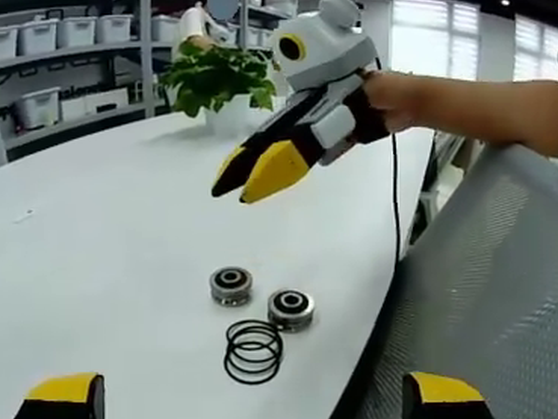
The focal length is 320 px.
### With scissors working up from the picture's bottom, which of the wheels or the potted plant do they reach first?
the wheels

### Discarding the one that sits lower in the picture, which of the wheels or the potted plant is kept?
the potted plant

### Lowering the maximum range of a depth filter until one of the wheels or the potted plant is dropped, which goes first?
the potted plant

